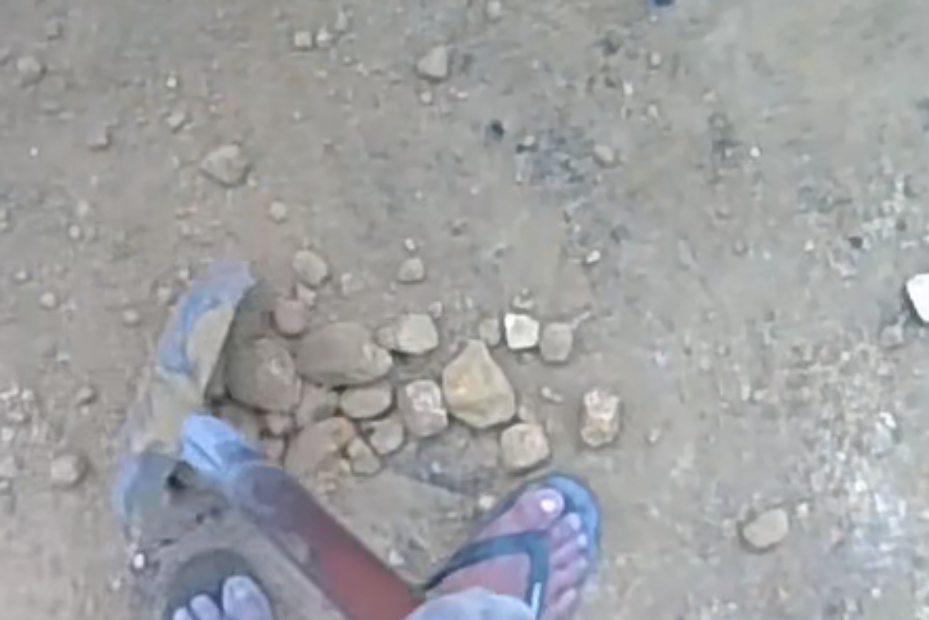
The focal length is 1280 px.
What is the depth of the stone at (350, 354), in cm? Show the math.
Edge pixels: (295, 357), (392, 357)
Actual size ~ 8.6 cm
Size in pixels = 392 - 295 = 97 px
Distance = focal length * actual size / size in pixels = 1280 * 8.6 / 97 = 113.5 cm
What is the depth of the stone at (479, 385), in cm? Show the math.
Edge pixels: (456, 353), (504, 425)
Actual size ~ 7.8 cm
Size in pixels = sqrt((504 - 456)**2 + (425 - 353)**2) = 87 px
Distance = focal length * actual size / size in pixels = 1280 * 7.8 / 87 = 114.8 cm
